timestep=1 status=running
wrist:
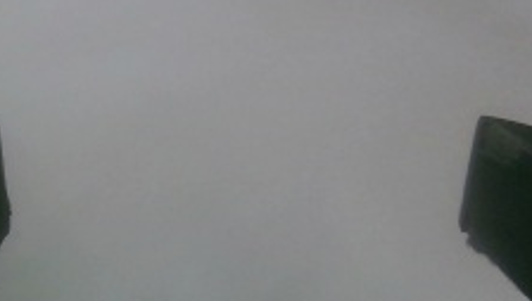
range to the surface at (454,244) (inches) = 9
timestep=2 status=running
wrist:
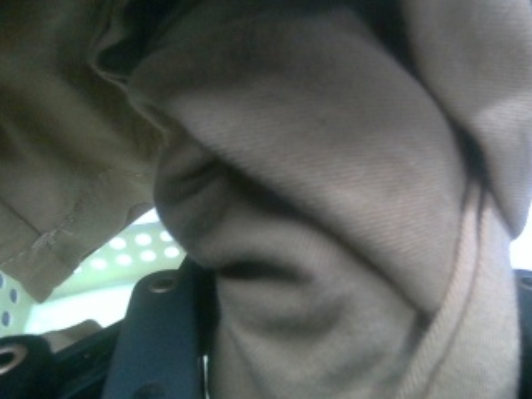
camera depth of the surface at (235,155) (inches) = 2
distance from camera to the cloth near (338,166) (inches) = 2
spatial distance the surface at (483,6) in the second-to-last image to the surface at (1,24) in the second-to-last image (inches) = 13
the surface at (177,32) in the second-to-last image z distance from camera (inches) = 13
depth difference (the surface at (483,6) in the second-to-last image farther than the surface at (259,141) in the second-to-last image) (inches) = 5
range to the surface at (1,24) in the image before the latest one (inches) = 12
